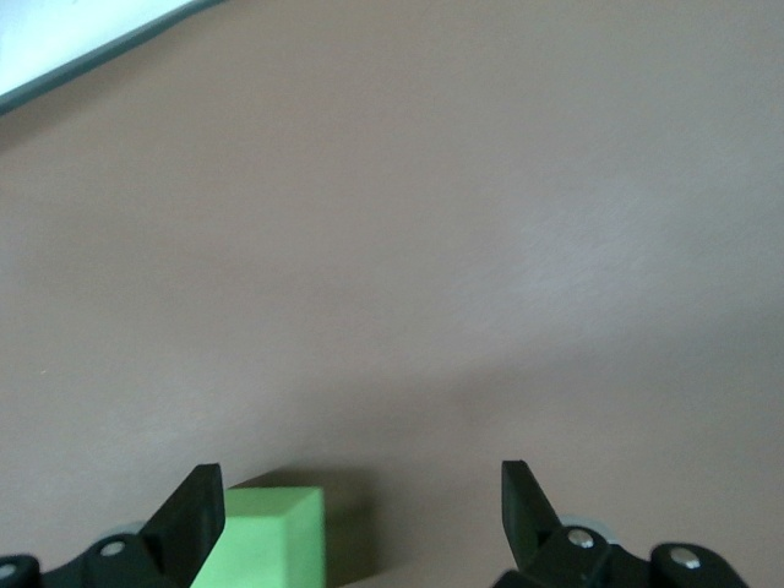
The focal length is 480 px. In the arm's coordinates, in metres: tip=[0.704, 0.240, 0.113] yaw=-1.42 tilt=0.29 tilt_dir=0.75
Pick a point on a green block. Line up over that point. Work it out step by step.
Green block: pixel (271, 544)
Spot straight below the gripper: (407, 421)
Gap right in the picture ≈ -0.057 m
Gap up in the picture ≈ -0.049 m
Picture right, in the arm's axes = (cos(yaw), sin(yaw)) = (cos(-1.42), sin(-1.42)) = (0.150, -0.989)
Picture up, in the arm's axes = (-sin(yaw), cos(yaw)) = (0.989, 0.150)
Move = gap right * picture right + gap up * picture up = -0.057 * (0.150, -0.989) + (-0.049) * (0.989, 0.150) = (-0.057, 0.049) m
New position = tip + move = (0.704, 0.240) + (-0.057, 0.049) = (0.647, 0.289) m
Distance to move = sqrt((-0.057)^2 + 0.049^2) = 0.075 m
Lined up already (within 0.02 m)? 0.075 >= 0.02, so no
